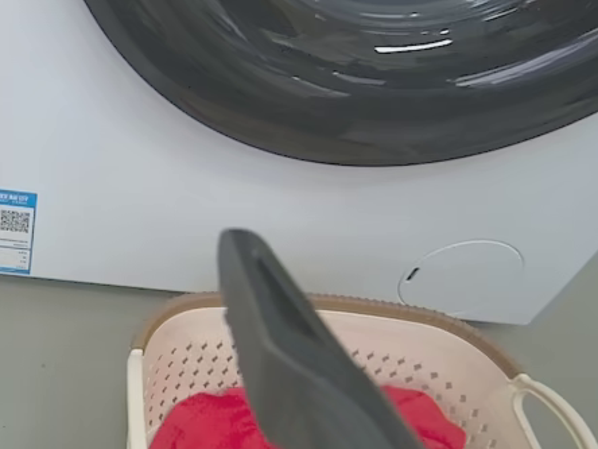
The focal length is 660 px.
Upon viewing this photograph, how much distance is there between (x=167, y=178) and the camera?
1.862 ft

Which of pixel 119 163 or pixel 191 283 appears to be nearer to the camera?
pixel 119 163

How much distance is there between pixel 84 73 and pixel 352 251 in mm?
315

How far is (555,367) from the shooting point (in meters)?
0.816

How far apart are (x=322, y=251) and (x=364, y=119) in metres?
0.165

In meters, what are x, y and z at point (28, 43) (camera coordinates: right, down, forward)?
(-0.191, -0.132, 0.454)

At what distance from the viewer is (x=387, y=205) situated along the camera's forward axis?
64.0cm

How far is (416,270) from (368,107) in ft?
0.735

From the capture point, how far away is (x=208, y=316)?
525mm

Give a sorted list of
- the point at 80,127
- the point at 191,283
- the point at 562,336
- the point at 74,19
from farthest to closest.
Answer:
the point at 562,336
the point at 191,283
the point at 80,127
the point at 74,19

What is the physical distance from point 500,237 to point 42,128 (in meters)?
0.437

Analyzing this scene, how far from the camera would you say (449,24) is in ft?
1.800

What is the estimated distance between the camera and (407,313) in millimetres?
572

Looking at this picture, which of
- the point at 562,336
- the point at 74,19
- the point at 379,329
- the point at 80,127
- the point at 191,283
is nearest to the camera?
the point at 74,19

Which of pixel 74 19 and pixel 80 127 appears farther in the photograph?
pixel 80 127

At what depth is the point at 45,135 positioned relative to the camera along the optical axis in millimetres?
511

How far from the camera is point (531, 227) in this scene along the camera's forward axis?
700 mm

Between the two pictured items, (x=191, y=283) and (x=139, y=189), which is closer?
(x=139, y=189)

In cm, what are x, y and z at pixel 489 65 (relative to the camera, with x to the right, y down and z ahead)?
(13.8, -12.0, 56.1)

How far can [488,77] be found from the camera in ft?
1.847

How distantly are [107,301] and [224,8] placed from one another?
0.333 m

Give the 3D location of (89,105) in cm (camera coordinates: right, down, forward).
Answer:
(-15.9, -9.2, 50.2)

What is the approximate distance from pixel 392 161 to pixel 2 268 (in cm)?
36.6
